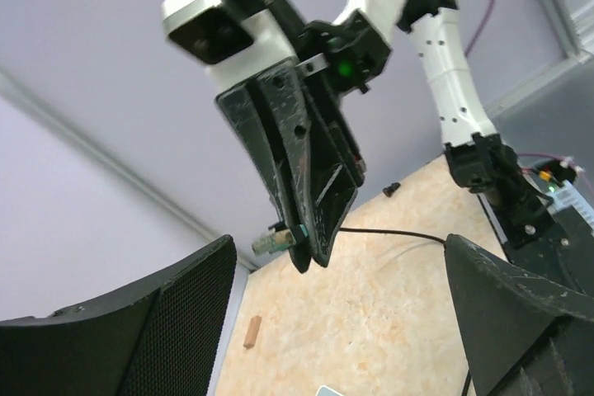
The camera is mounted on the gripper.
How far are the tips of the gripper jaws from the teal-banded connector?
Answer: about 3.7 cm
